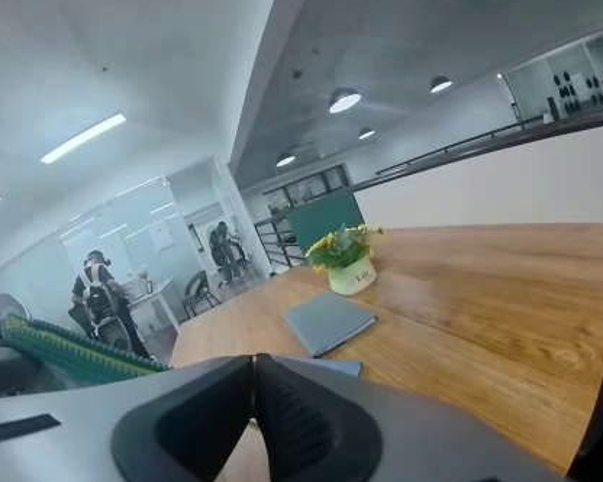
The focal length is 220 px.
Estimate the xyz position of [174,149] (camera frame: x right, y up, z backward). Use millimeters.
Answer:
(-2007, 1528, -3027)

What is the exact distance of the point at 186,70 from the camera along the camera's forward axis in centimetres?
229.0

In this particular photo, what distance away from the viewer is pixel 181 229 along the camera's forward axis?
3.20 meters

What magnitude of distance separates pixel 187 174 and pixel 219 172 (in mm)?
651

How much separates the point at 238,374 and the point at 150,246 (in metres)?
3.74

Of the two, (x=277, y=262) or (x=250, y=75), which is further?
(x=277, y=262)

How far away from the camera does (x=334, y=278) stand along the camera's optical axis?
58.6 centimetres

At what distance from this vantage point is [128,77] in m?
1.85

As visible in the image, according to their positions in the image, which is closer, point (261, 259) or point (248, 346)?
point (248, 346)

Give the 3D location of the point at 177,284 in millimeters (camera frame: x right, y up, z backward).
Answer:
(-1964, -707, -3094)

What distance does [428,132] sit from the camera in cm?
514.2

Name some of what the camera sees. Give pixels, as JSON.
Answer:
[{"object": "pouch", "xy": [71, 349]}]

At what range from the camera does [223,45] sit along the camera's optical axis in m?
1.65

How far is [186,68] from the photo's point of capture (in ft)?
7.43

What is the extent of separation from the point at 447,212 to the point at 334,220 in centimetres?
67.7

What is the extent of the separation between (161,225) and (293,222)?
259.1cm

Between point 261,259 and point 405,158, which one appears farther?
point 405,158

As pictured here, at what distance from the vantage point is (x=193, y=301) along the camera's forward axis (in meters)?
2.82
